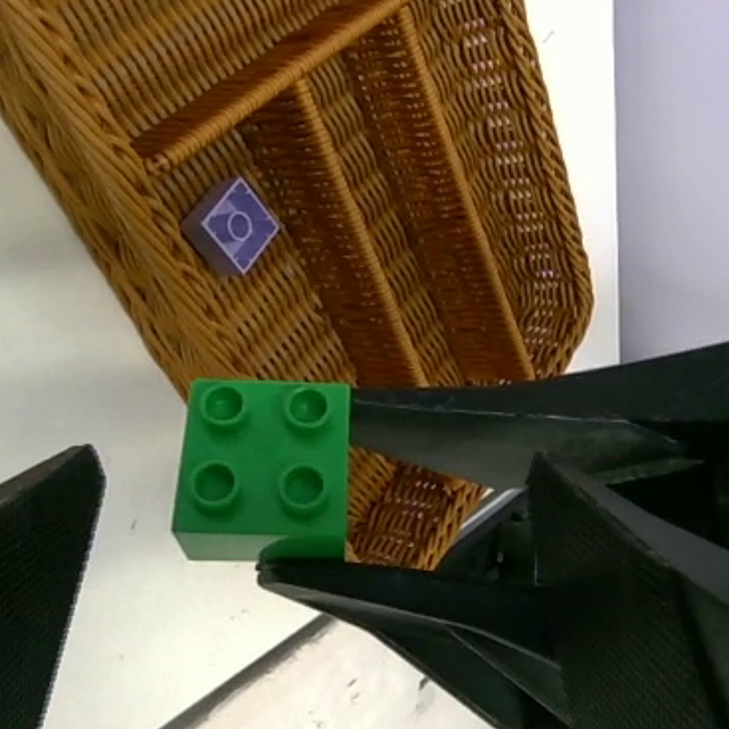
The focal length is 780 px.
If the two objects were slid sideways until they lined up along the camera's line of sight, which would be blocked from view, the pale purple brick at pixel <232, 228> or the green four-stud brick at pixel <264, 468>?
The pale purple brick
Would the pale purple brick at pixel <232, 228> need a longer hook than the green four-stud brick at pixel <264, 468> to pull it in to the camera?
Yes
